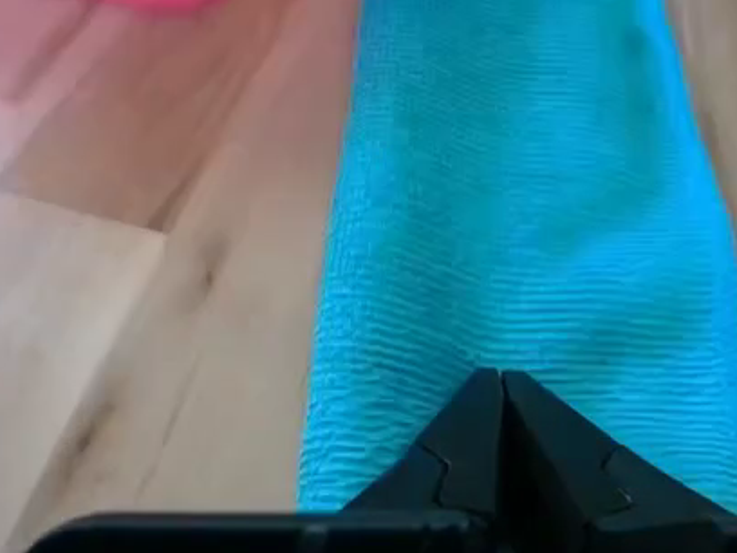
Operator: what depth is the teal towel near (533, 255) at
Robot: About 122 millimetres.
Operator: what depth is the surface at (163, 398) at
Robot: About 112 millimetres.
Operator: what depth is the surface at (629, 232) at
Robot: About 125 millimetres.
Operator: what depth is the surface at (112, 416) at
Robot: About 110 millimetres.
Operator: what depth is the surface at (587, 476) at
Robot: About 62 millimetres.
Operator: what depth is the surface at (49, 158) at
Robot: About 137 millimetres.
Operator: Tell me which of the surface at (214, 526) and the surface at (354, 412) is more distant from the lens.
Robot: The surface at (354, 412).
